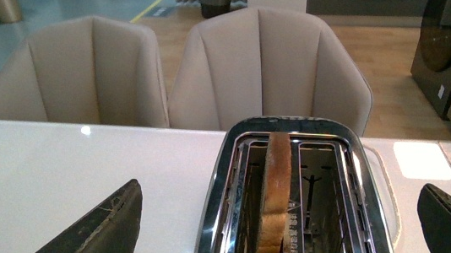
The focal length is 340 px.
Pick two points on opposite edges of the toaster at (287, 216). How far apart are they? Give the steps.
Actual span ≈ 15.3 cm
Edge pixels: (202, 217), (384, 216)
Apparent span = √((384 - 202)² + (217 - 216)²) = 182 px
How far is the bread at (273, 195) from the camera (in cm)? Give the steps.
Actual span ≈ 2.1 cm
Edge pixels: (261, 194), (288, 197)
Apparent span = √((288 - 261)² + (197 - 194)²) = 27 px
Depth = focal length · actual span / apparent span = 340 · 2.1 / 27 = 26.4 cm
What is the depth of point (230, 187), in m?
0.318
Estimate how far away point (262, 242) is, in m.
0.261
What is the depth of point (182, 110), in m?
0.776
